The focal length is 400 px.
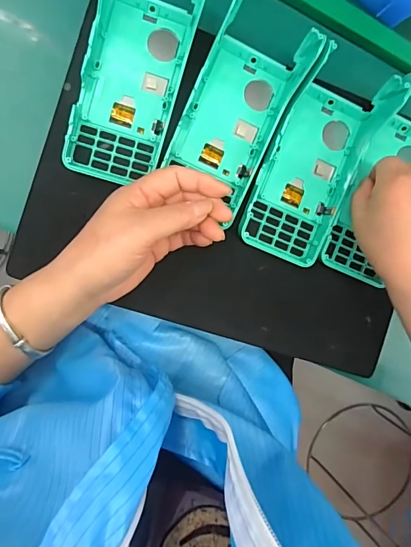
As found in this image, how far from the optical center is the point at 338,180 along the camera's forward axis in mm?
361

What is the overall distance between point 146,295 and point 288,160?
174 millimetres

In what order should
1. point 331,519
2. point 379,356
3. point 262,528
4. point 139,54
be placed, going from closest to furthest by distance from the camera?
point 262,528
point 331,519
point 139,54
point 379,356

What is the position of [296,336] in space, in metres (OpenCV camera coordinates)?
(0.084, 0.058, 0.377)

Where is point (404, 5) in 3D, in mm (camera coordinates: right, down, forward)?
(166, -225, 324)

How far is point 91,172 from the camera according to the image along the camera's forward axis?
31.6cm

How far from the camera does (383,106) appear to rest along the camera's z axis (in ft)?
1.10

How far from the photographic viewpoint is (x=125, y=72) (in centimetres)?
31.6

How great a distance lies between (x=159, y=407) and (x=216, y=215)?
0.14m

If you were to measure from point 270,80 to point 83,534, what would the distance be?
343 mm

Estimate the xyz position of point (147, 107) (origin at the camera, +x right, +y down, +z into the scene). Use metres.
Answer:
(-0.048, -0.139, 0.322)

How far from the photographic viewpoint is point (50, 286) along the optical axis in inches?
10.52

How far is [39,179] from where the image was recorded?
0.32 m

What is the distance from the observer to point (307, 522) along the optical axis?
249 mm

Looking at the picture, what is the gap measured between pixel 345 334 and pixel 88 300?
24.5 cm

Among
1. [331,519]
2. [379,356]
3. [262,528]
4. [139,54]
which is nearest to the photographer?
[262,528]

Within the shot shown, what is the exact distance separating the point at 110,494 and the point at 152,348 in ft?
0.71

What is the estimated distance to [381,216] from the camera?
11.83 inches

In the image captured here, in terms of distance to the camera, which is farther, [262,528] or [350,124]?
[350,124]

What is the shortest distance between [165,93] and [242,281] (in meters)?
0.18

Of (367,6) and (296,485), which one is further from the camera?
(367,6)

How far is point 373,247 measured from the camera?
1.013 feet

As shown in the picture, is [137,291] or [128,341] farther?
[128,341]
